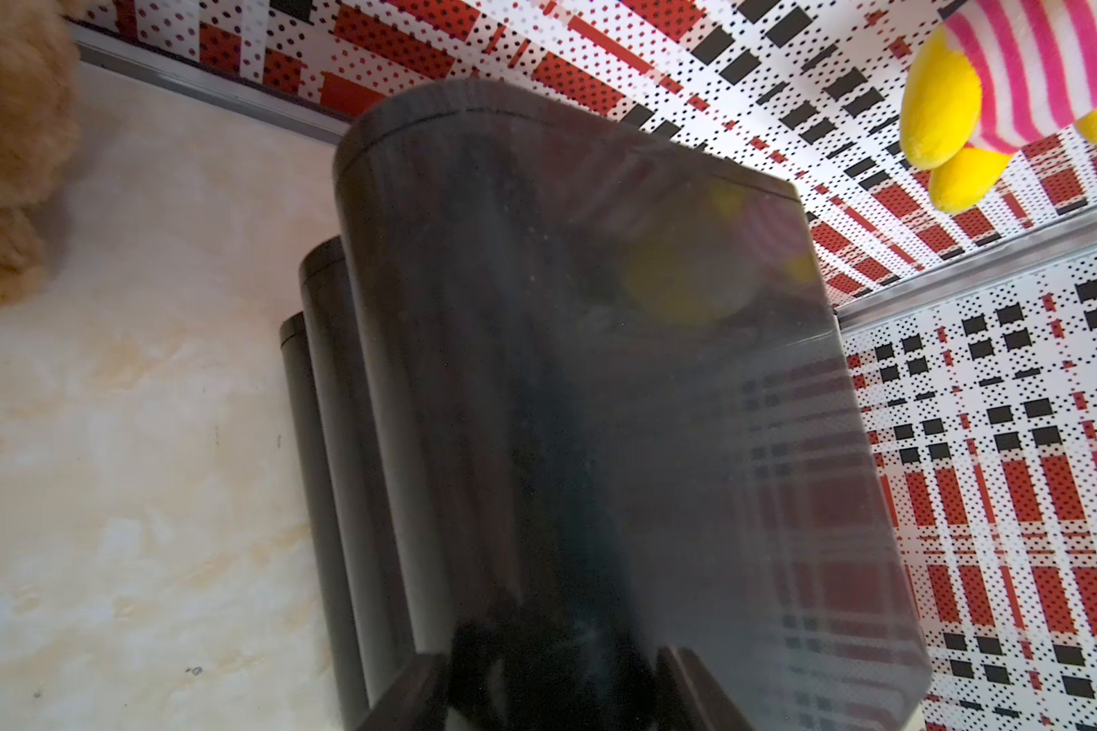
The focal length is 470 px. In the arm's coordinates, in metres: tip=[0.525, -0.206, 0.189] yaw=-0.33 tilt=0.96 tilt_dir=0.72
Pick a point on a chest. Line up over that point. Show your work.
Chest: at (561, 360)
Where the gripper would land: (546, 675)
Gap right in the image ≈ -0.001 m
Gap up in the image ≈ 0.063 m
Image right, in the arm's axes = (cos(yaw), sin(yaw)) = (cos(-0.33), sin(-0.33)) = (0.946, -0.324)
Image up, in the arm's axes = (-sin(yaw), cos(yaw)) = (0.324, 0.946)
Move = gap right × image right + gap up × image up = -0.001 × (0.946, -0.324) + 0.063 × (0.324, 0.946) = (0.019, 0.060) m
Goal = tip + move = (0.525, -0.206) + (0.019, 0.060) = (0.544, -0.146) m
Distance to move = √(0.019² + 0.060²) = 0.063 m
Lined up already (within 0.02 m)? 0.063 ≥ 0.02, so no
